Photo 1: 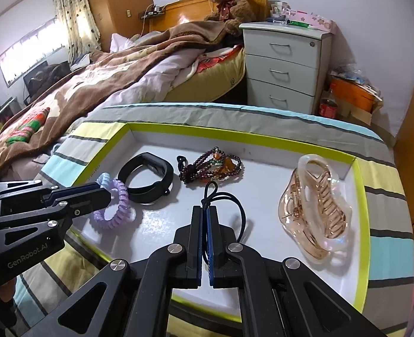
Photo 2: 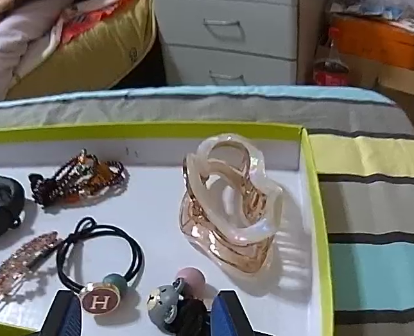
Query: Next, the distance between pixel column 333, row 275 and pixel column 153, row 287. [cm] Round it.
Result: About 9 cm.
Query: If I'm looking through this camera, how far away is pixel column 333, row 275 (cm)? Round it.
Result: About 20 cm.
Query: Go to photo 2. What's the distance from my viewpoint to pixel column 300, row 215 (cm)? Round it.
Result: About 23 cm.
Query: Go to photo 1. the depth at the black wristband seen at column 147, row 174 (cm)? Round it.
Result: About 20 cm.
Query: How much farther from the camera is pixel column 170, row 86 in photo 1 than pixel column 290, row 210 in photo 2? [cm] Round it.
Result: 42 cm.
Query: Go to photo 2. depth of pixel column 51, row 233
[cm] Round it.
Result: About 21 cm.
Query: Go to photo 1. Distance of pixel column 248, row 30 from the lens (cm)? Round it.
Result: About 66 cm.
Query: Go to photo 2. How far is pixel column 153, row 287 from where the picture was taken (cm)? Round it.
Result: About 19 cm.
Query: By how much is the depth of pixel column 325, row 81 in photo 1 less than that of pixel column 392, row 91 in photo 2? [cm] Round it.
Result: 21 cm.
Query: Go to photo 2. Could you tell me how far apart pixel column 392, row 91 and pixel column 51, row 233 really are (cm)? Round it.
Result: About 102 cm.
